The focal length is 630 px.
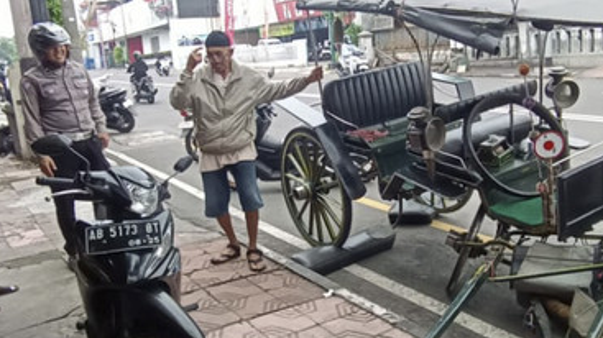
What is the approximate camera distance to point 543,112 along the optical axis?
3919mm

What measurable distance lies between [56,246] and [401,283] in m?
3.04

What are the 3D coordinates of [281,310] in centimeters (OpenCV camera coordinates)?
(-12, 86, 383)

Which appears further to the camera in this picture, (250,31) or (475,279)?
(250,31)

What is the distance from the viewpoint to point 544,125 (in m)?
4.44

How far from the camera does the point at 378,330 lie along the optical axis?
11.5 feet

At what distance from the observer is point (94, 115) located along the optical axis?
4492 millimetres

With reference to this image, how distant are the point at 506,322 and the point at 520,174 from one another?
3.41 ft

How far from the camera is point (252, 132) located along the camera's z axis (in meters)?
4.52

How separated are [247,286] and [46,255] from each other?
200 centimetres

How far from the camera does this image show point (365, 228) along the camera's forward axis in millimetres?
5354

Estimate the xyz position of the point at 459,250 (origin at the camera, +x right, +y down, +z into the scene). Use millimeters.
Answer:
(947, 490, 3825)

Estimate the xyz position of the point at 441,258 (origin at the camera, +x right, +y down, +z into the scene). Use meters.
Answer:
(1.02, 0.66, 4.66)

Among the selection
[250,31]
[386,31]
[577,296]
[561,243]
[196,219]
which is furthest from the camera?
[250,31]

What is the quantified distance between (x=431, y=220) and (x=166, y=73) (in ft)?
89.7

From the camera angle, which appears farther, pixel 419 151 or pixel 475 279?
pixel 419 151

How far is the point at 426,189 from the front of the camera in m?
4.37

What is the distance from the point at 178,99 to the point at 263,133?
2.56 metres

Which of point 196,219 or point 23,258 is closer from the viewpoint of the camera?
point 23,258

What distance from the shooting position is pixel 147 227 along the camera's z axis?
2454mm

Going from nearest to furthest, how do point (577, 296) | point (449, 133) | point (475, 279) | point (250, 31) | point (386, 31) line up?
point (475, 279)
point (577, 296)
point (449, 133)
point (386, 31)
point (250, 31)

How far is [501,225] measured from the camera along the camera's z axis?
3841 mm

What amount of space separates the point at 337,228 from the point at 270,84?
1232 mm
